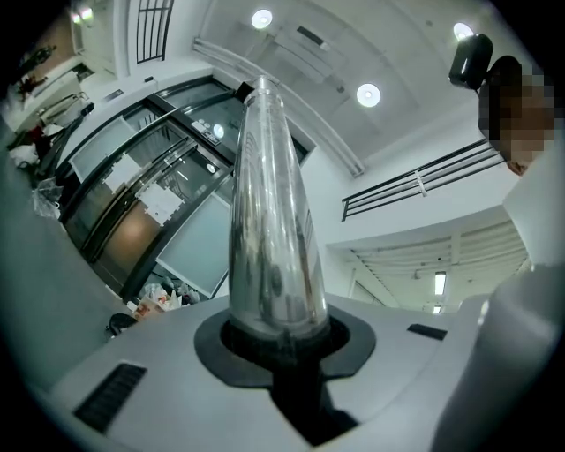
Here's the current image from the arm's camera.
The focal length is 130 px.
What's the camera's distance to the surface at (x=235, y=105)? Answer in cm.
262.7 cm.
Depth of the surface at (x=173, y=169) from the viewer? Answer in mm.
1625 mm.
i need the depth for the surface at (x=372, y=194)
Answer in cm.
236.9 cm.
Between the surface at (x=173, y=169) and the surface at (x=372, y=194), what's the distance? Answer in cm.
358.3 cm.
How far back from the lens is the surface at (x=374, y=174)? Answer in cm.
282.0 cm.
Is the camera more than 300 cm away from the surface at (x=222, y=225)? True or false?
False.
